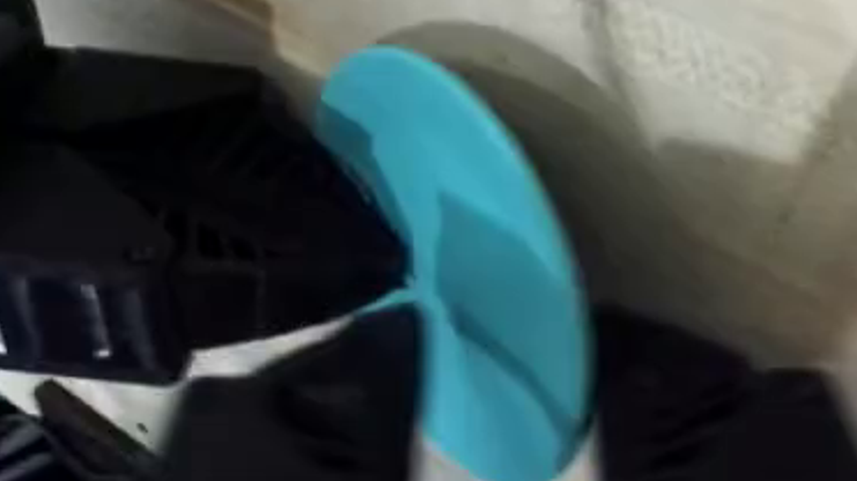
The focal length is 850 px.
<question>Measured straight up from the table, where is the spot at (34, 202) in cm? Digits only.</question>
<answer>7.7</answer>
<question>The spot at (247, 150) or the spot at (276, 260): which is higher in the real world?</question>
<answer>spot at (276, 260)</answer>
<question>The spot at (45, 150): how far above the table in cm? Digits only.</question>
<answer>6.4</answer>
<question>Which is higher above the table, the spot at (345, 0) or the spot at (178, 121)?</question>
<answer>spot at (178, 121)</answer>
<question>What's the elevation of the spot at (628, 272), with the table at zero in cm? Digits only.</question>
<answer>0.0</answer>
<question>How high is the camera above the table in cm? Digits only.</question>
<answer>15.4</answer>
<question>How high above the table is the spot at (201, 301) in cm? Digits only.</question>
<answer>6.6</answer>
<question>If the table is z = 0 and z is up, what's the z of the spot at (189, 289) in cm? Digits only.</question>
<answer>6.8</answer>
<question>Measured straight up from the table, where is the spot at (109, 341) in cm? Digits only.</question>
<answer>8.3</answer>
